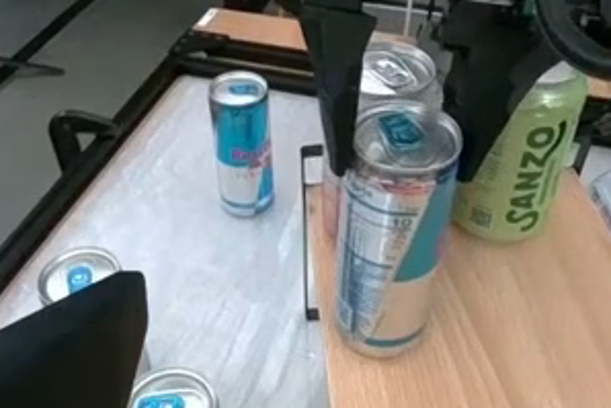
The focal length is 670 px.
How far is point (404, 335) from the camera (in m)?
0.355
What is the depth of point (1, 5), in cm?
275.5
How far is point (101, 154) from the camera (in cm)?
70.7
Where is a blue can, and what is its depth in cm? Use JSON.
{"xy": [242, 140], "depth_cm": 58.9}
